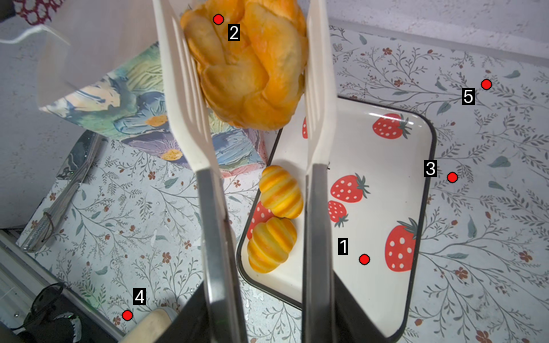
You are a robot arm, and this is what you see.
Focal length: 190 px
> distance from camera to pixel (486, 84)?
Approximately 35.5 cm
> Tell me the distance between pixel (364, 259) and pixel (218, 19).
Approximately 34.4 cm
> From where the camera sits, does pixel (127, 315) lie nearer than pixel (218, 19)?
No
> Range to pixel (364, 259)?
Approximately 30.7 cm
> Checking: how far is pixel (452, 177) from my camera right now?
Approximately 32.2 cm
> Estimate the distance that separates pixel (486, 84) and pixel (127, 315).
Approximately 76.8 cm
